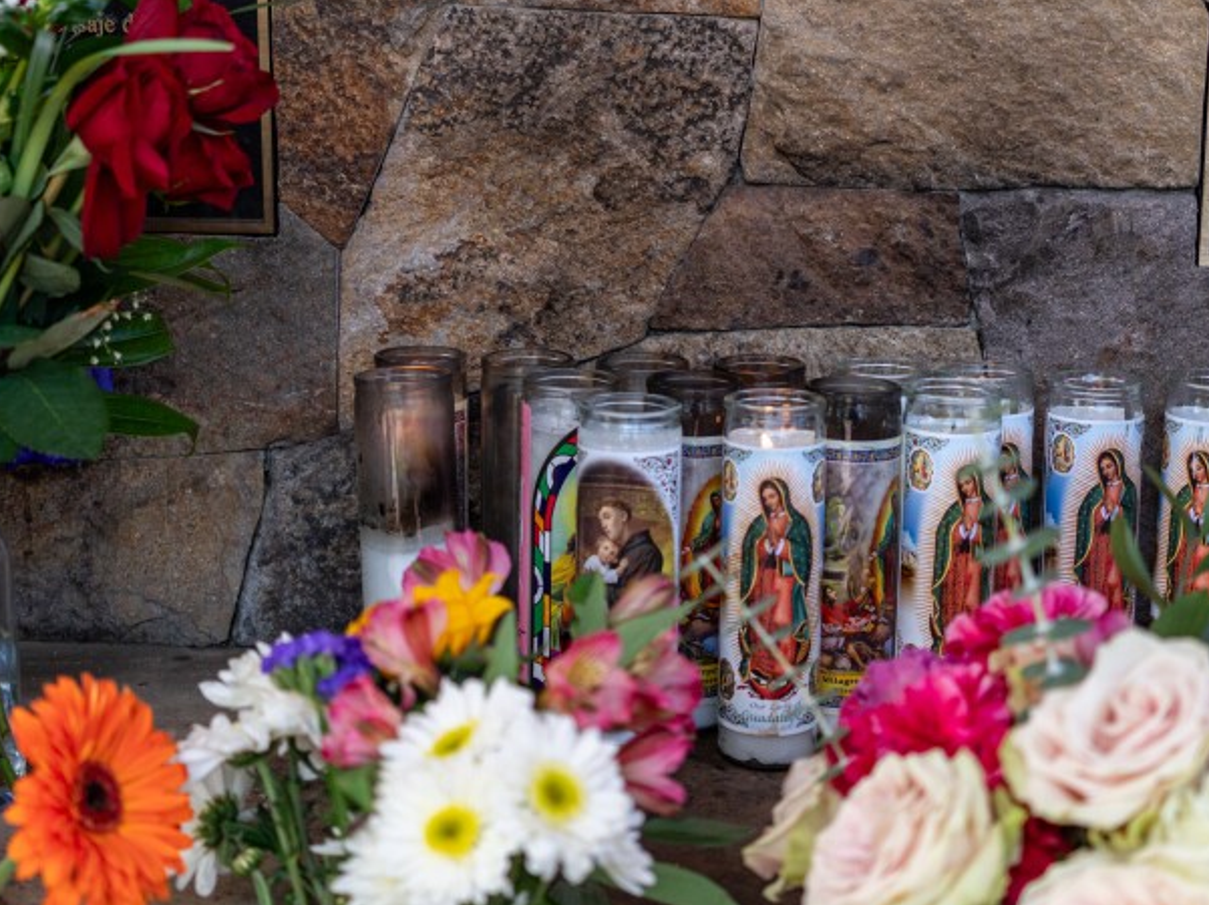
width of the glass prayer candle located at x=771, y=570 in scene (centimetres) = 5
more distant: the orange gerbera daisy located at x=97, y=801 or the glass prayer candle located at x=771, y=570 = glass prayer candle
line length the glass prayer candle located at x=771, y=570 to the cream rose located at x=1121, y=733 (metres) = 0.40
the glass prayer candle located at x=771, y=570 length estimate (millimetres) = 206
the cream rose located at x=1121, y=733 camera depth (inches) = 36
